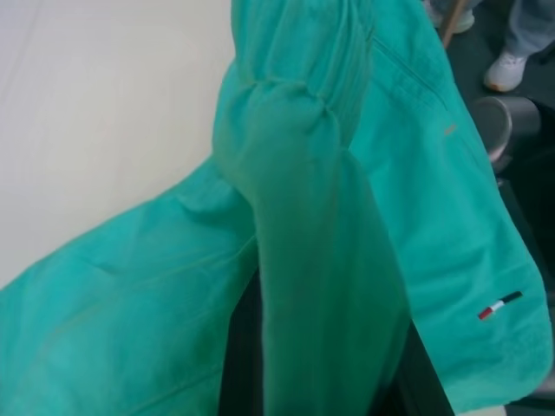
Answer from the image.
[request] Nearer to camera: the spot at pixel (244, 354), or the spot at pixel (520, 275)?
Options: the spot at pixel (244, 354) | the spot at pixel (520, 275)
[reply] the spot at pixel (244, 354)
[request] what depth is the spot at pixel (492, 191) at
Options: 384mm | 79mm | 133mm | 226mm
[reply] 133mm
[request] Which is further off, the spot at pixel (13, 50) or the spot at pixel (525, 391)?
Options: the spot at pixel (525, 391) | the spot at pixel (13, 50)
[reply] the spot at pixel (13, 50)
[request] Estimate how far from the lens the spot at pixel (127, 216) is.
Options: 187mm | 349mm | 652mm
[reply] 187mm
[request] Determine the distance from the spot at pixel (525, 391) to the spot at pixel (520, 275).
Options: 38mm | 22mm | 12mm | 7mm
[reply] 38mm
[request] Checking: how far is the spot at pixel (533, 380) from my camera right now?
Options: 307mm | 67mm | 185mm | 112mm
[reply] 112mm
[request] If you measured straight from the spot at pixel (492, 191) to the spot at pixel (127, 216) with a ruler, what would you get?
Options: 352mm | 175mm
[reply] 175mm
